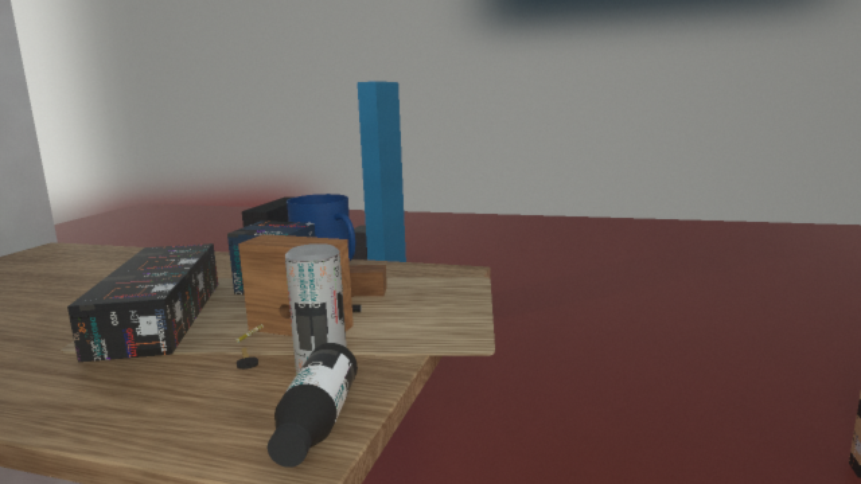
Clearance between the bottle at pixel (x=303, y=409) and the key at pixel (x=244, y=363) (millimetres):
84 mm
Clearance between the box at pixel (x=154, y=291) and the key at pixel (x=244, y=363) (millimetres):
77 mm
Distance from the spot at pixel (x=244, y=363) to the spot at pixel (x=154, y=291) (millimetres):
147 mm
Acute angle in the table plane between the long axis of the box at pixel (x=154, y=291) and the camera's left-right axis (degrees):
82°
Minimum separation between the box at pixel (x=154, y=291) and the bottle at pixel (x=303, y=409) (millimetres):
191 mm
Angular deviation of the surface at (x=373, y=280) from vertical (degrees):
1°
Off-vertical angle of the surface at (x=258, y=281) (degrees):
0°
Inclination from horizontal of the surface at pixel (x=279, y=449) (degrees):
90°
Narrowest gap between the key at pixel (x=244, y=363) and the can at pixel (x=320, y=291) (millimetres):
49 mm
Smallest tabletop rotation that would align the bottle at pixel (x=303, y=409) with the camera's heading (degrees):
5°
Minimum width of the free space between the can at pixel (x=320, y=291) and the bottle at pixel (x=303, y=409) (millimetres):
4 mm
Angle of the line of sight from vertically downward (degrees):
76°
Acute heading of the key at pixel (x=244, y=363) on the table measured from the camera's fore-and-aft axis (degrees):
21°
